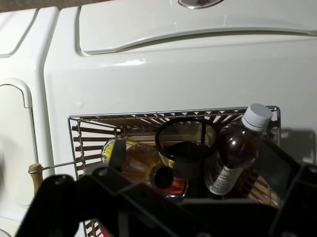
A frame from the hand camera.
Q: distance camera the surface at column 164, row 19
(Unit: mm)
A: 478
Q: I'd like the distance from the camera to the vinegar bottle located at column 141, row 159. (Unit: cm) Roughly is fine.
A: 35
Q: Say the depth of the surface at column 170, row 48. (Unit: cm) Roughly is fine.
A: 47
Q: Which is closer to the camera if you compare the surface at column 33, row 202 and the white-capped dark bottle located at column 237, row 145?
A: surface at column 33, row 202
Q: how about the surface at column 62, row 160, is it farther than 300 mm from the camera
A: Yes
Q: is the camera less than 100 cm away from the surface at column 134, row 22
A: Yes
